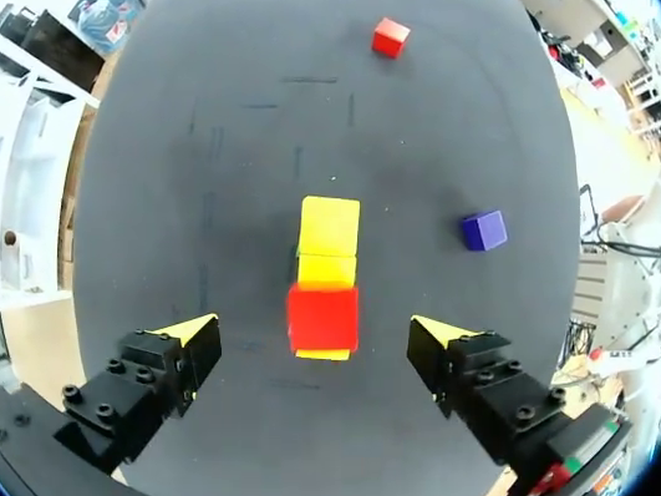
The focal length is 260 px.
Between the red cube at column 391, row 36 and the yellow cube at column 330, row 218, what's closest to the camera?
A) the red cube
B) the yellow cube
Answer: B
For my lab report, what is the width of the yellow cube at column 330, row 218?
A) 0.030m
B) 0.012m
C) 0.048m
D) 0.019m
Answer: A
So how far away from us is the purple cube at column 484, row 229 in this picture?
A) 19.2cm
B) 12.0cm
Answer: A
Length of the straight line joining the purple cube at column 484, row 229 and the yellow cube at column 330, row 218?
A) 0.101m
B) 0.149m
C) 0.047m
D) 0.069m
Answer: B
